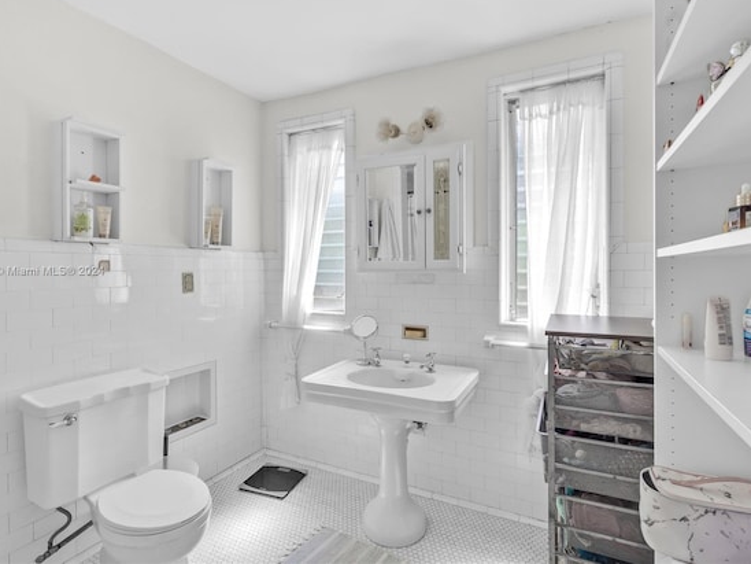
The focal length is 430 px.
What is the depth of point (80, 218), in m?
1.99
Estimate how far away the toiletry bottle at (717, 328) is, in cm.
110.6
